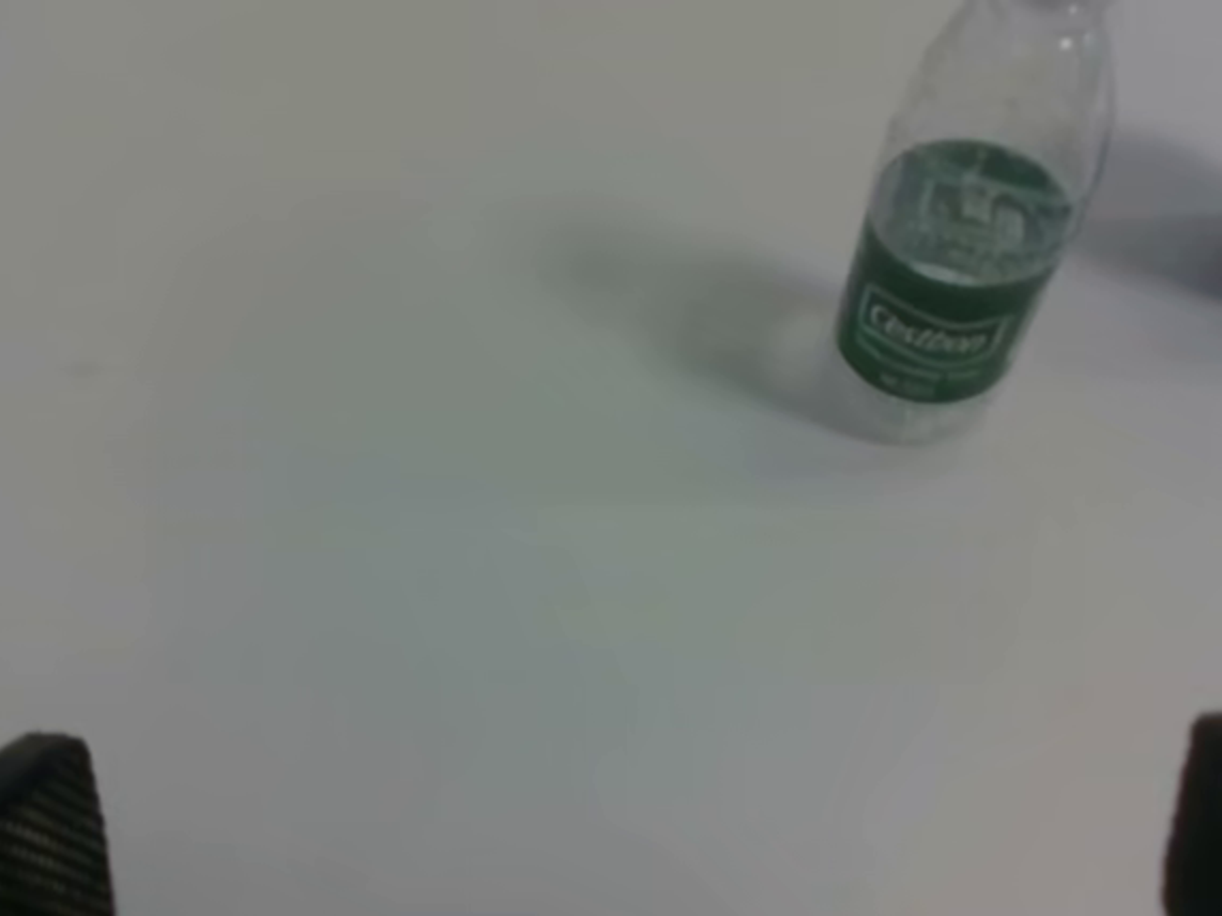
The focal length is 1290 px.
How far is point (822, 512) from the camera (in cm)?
41.0
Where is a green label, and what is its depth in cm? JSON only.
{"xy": [934, 319], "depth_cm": 37.8}
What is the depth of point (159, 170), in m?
0.502
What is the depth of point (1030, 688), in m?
0.374
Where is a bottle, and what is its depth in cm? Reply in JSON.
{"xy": [996, 148], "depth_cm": 33.8}
